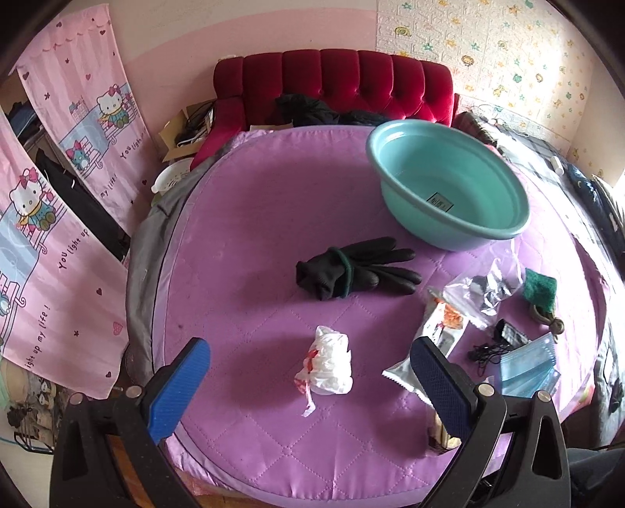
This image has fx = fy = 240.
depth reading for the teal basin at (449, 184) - 374 millimeters.
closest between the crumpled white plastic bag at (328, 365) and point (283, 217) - The crumpled white plastic bag at (328, 365).
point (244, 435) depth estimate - 205 millimeters.
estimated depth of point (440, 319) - 239 millimeters.
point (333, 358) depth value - 201 millimeters.
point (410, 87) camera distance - 862 millimeters.
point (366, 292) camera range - 287 millimeters.
